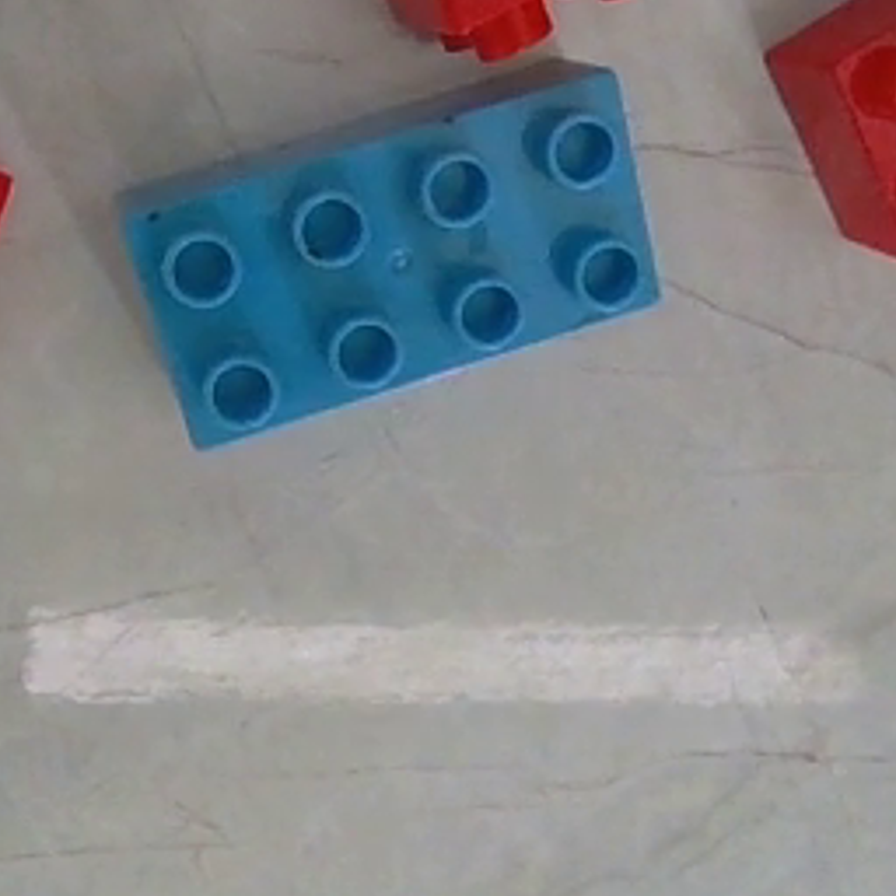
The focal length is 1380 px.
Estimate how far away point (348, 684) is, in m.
0.21
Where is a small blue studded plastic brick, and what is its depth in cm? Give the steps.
Pixel: (453, 232)
Opposite edges: (155, 325), (633, 176)
Apparent size = sqrt((633 - 155)^2 + (325 - 176)^2) = 501 px
Real size ≈ 6.2 cm
Depth = focal length * real size / apparent size = 1380 * 6.2 / 501 = 17.1 cm
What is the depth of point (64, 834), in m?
0.21
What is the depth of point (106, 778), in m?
0.21
